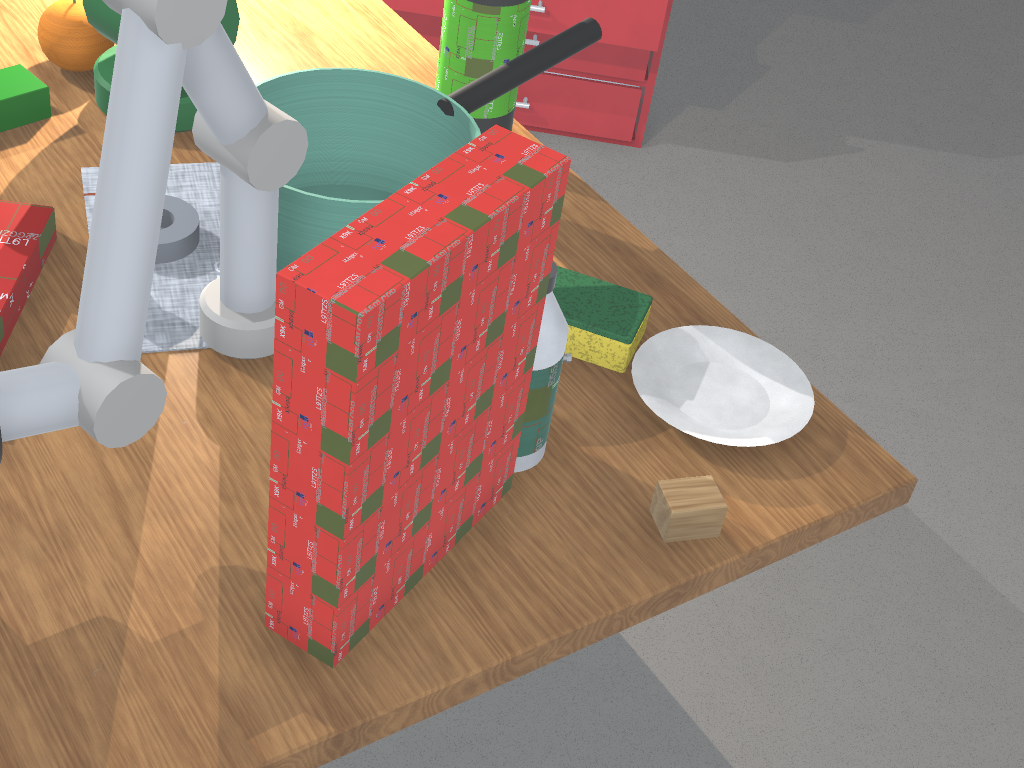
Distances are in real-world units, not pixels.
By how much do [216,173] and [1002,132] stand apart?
106.55 inches

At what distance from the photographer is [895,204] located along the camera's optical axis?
318.1cm

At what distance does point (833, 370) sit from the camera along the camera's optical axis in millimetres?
2694

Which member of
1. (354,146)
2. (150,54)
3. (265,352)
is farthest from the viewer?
(354,146)

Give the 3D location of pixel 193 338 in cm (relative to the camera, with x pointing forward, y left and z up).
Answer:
(108.6, 24.0, 3.4)

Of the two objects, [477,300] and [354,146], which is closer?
[477,300]

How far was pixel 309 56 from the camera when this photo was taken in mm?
1442

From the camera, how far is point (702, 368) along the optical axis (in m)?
1.136

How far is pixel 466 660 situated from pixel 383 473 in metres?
0.154

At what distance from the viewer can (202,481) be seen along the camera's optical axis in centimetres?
97.7

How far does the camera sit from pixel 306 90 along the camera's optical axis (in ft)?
3.919

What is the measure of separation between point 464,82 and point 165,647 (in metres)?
0.622

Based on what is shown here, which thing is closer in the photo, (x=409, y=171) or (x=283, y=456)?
(x=283, y=456)

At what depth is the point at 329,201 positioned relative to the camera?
1.047m

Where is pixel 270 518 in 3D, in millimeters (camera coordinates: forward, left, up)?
(828, 138, -77)

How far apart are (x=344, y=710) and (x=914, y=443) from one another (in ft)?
6.227

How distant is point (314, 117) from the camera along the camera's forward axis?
1.215 meters
